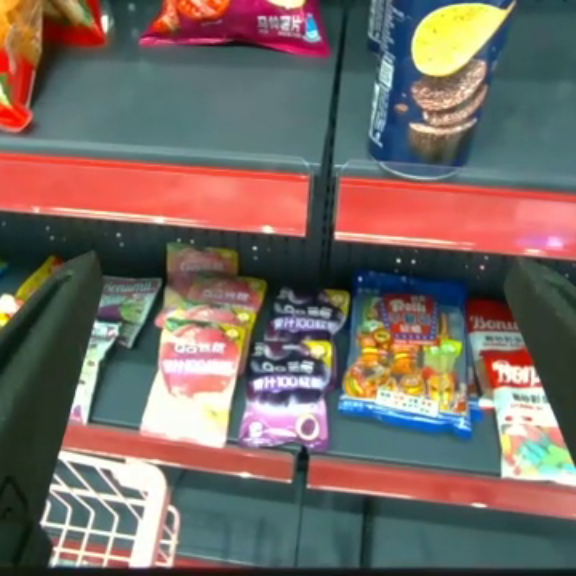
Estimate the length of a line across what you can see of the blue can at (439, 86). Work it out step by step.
Real size ~ 6.2 cm
Opposite edges: (377, 78), (486, 92)
Size in the image = sqrt((486 - 377)**2 + (92 - 78)**2) = 110 px
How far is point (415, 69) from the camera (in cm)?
28.6
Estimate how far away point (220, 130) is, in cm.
36.9
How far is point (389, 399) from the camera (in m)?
0.649
